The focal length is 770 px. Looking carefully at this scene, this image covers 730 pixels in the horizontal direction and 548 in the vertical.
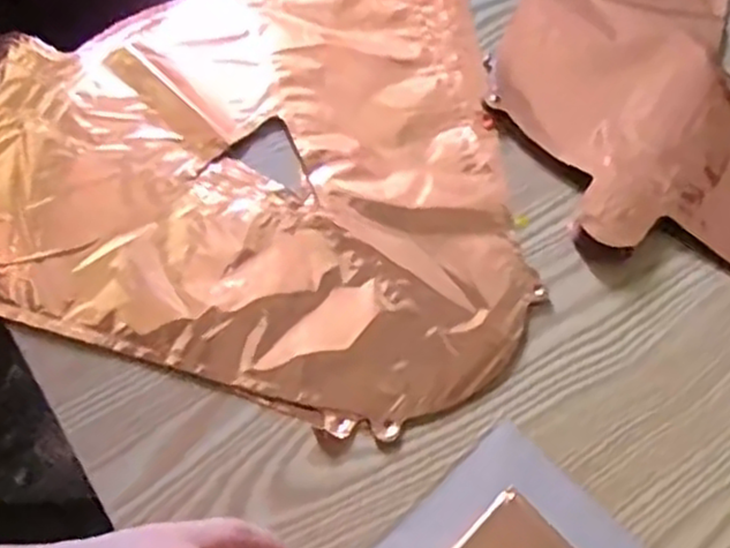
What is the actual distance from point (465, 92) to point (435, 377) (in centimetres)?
19.1

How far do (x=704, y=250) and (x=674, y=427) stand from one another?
10.9cm

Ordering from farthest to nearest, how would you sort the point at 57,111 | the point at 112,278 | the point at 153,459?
the point at 57,111 → the point at 112,278 → the point at 153,459

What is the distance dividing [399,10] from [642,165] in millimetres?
187

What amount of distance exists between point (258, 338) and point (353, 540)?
0.112 meters

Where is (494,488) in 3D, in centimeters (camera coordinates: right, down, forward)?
(6.2, 10.4, 37.1)

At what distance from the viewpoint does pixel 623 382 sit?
0.406 m

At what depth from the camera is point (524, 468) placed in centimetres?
37.8

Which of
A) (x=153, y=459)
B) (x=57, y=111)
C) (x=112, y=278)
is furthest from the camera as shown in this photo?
(x=57, y=111)

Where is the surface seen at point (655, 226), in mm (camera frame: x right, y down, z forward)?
(164, -26, 446)

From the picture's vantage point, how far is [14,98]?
463mm

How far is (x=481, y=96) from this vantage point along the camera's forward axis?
0.487 m

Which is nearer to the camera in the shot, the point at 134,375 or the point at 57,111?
the point at 134,375

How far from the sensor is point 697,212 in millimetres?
448

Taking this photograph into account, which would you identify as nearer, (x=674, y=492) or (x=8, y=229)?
(x=674, y=492)

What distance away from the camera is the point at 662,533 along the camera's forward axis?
36.9 centimetres

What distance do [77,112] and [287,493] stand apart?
260 mm

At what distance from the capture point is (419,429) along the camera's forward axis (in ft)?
1.262

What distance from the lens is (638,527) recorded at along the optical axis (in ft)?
1.213

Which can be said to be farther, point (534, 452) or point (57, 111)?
point (57, 111)

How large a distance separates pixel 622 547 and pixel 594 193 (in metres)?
0.195

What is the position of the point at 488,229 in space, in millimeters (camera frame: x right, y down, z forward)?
(69, -25, 442)

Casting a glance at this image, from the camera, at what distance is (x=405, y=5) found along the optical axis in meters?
0.519
